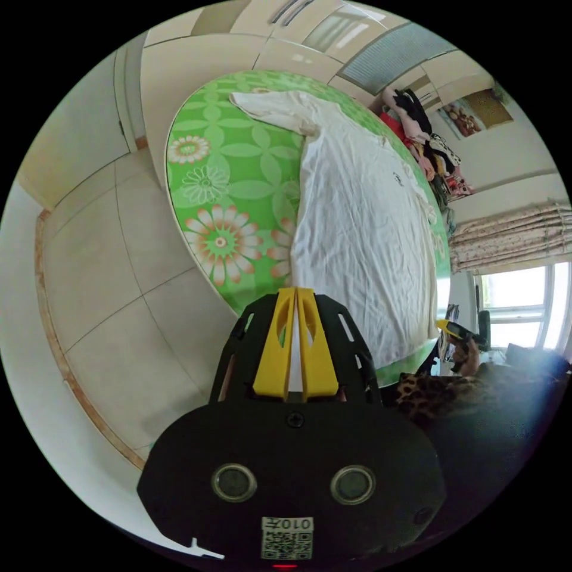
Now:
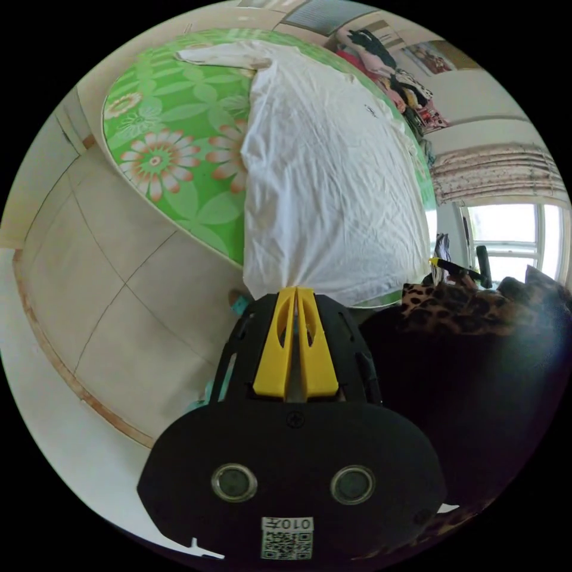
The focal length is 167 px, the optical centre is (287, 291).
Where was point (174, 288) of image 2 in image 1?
[188, 314]
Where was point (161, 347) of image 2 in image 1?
[159, 364]
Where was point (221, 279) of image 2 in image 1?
[234, 317]
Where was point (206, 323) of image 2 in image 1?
[209, 355]
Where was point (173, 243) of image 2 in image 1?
[196, 272]
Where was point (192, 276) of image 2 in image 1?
[207, 308]
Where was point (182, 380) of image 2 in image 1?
[170, 400]
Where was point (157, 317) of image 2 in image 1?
[164, 336]
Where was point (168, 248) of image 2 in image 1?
[191, 276]
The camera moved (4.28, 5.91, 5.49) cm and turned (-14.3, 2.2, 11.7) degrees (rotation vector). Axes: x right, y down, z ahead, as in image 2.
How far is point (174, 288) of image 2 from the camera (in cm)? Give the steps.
Match in image 1: (188, 314)
Lens distortion: too large to triangulate
Depth ≈ 89.5 cm
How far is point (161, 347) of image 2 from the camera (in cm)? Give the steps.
Match in image 1: (159, 364)
Lens distortion: too large to triangulate
Depth ≈ 87.1 cm
